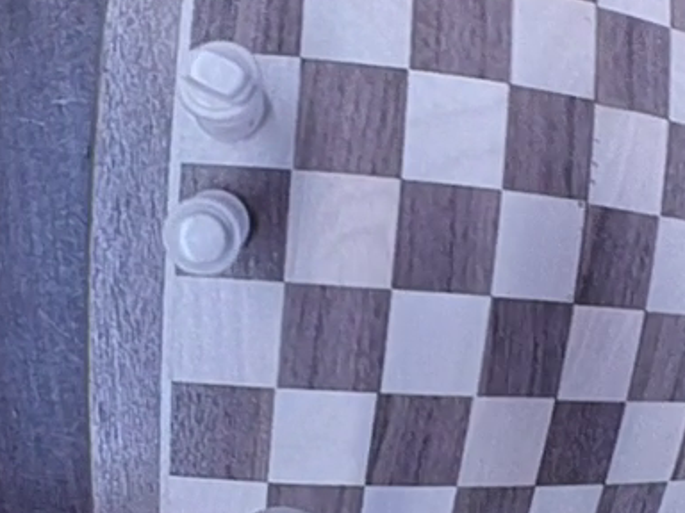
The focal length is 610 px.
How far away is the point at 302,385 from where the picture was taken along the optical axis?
0.169 metres

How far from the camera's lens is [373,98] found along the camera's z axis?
0.161 meters

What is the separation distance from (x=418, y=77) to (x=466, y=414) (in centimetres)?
9.8

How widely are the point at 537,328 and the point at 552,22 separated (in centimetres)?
9.1

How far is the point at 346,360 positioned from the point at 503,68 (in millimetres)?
95

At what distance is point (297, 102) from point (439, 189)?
45 mm

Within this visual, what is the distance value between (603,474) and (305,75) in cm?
16.0

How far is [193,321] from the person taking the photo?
0.162 meters

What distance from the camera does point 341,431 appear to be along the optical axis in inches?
6.76

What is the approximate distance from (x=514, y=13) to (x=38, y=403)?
0.195 m

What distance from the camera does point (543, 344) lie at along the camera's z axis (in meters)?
0.176

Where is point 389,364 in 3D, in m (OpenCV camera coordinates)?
(0.014, 0.031, 0.171)

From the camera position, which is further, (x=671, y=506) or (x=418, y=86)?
(x=671, y=506)

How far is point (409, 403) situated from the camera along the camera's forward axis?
0.173 m

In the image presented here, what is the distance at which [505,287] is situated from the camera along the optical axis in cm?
17.2

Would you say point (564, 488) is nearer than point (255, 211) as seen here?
No

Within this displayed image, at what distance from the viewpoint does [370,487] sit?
0.176 metres

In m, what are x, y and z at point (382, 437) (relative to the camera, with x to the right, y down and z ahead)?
(0.012, 0.053, 0.174)

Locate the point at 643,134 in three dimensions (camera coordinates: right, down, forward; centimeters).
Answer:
(9.4, -3.9, 17.2)

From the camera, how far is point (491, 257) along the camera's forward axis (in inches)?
6.72

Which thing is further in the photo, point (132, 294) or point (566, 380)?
point (566, 380)
